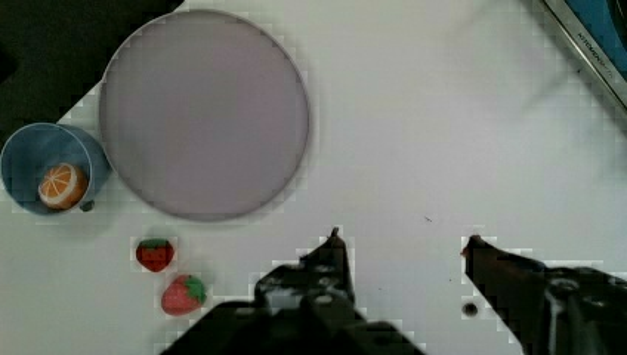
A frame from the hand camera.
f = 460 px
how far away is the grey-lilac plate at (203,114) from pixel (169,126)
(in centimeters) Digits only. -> 4.3
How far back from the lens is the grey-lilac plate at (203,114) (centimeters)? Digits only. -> 55.5
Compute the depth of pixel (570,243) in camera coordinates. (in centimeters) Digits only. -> 56.8
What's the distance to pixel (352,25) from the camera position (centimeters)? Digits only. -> 57.3
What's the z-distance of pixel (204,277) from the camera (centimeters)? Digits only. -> 55.3
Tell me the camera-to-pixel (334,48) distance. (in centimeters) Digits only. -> 57.1
